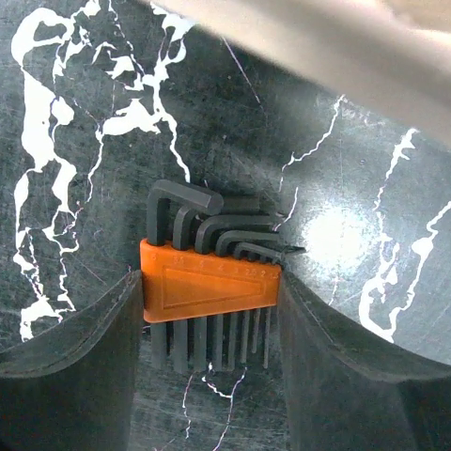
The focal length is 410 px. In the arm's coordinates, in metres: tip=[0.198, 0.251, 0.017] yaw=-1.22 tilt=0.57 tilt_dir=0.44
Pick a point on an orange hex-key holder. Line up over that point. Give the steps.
Orange hex-key holder: at (197, 286)
Spot straight below the gripper: (195, 277)
Error right in the image ≈ 0.001 m
Error up in the image ≈ 0.000 m
Image right, in the arm's axes = (cos(yaw), sin(yaw)) = (cos(-1.22), sin(-1.22)) = (0.344, -0.939)
Image up, in the arm's axes = (-sin(yaw), cos(yaw)) = (0.939, 0.344)
Move = error right * image right + error up * image up = 0.001 * (0.344, -0.939) + 0.000 * (0.939, 0.344) = (0.000, -0.001) m
Goal = tip + move = (0.198, 0.251) + (0.000, -0.001) = (0.198, 0.250) m
Distance to move = sqrt(0.000^2 + (-0.001)^2) = 0.001 m
Already lined up (within 0.02 m)? 0.001 < 0.02, so yes
